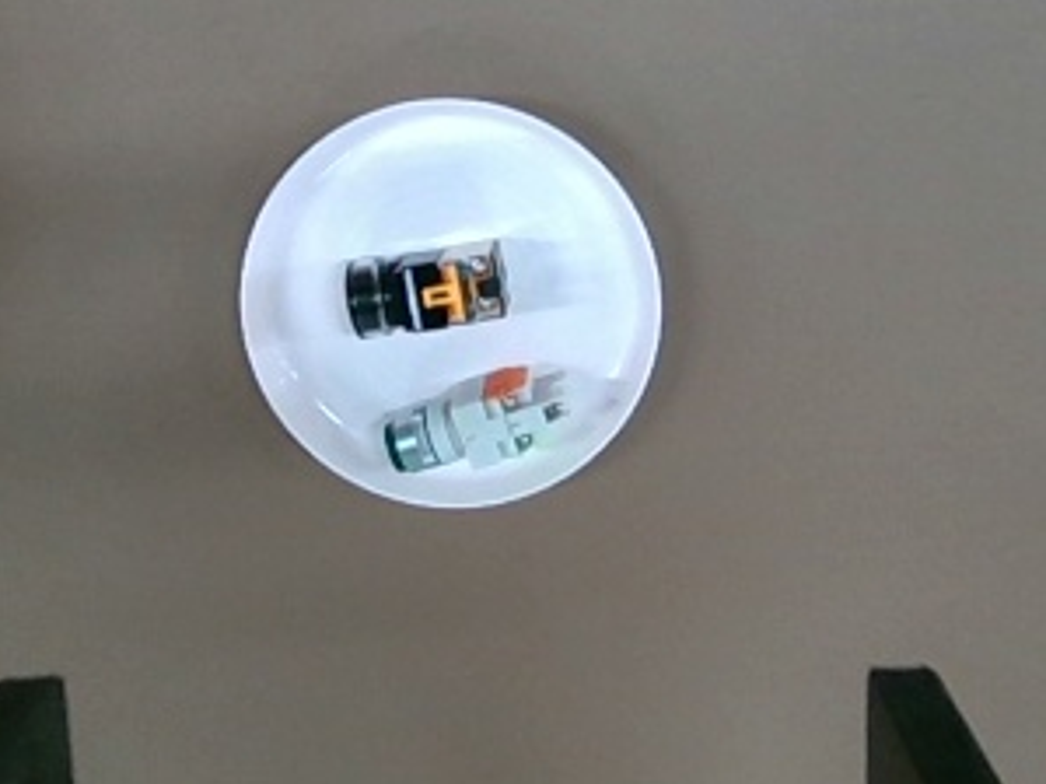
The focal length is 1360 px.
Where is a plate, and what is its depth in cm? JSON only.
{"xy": [414, 183], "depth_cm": 59.6}
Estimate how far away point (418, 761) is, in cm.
65.1
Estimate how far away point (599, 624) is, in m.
0.635
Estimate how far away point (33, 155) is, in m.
0.606
